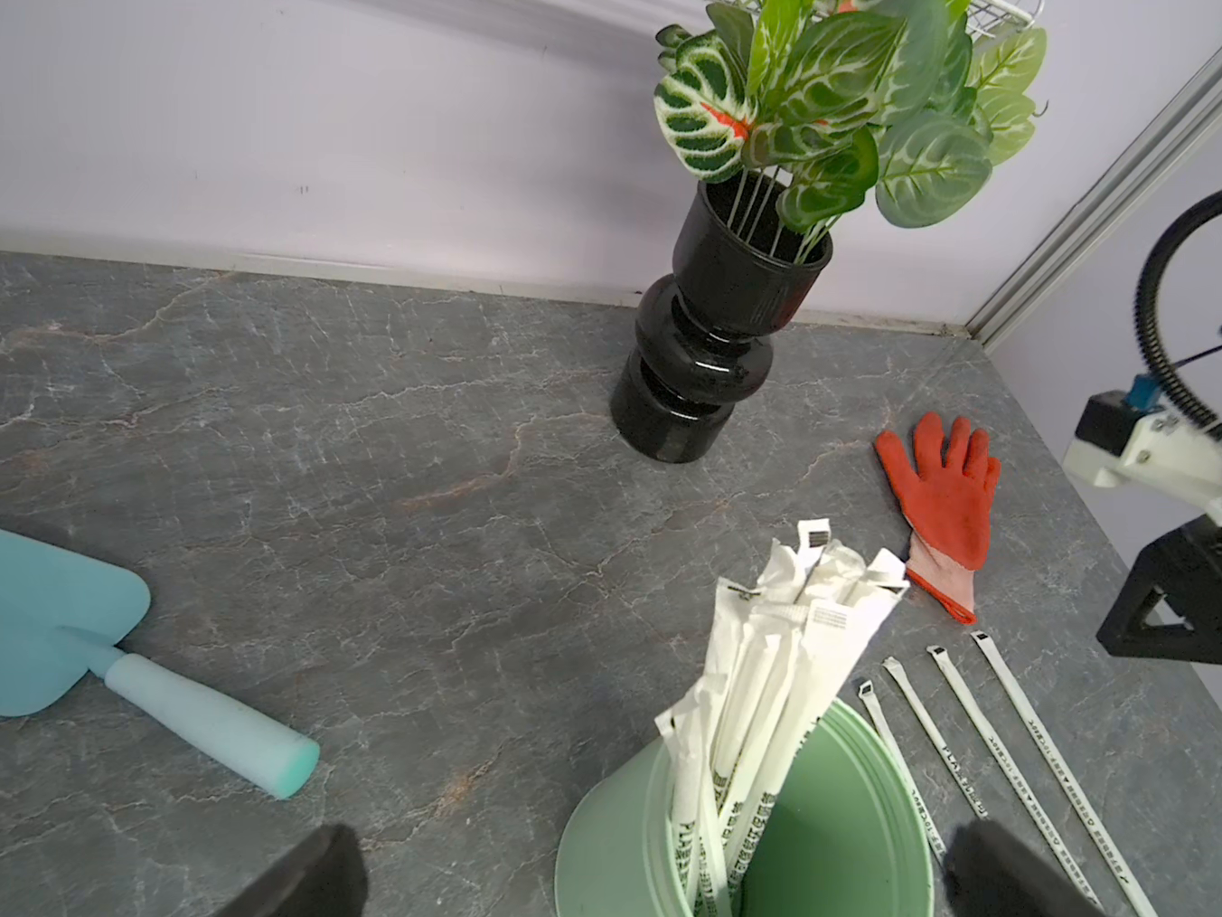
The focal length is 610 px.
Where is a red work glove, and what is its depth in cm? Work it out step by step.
Pixel: (942, 504)
Edge pixels: (926, 414), (973, 596)
Size in the image = √((973 − 926)² + (596 − 414)²) = 188 px
Actual size ≈ 18.5 cm
Depth = focal length × actual size / size in the image = 610 × 18.5 / 188 = 60.0 cm
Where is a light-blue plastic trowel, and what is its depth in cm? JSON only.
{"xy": [18, 617], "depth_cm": 28.6}
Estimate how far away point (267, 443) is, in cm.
38.1
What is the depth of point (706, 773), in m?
0.191
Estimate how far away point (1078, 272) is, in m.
0.708
